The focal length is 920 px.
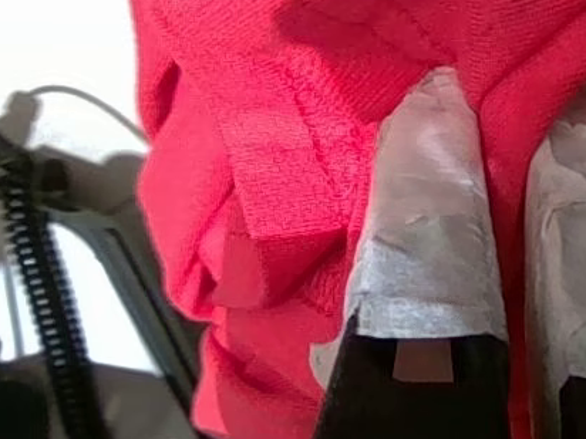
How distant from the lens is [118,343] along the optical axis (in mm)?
593

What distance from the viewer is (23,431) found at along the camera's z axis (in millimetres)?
595

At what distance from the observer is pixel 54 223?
57.2 centimetres

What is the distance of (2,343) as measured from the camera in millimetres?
589

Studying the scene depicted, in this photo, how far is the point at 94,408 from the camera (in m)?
0.58

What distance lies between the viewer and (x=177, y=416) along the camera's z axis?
1.949ft
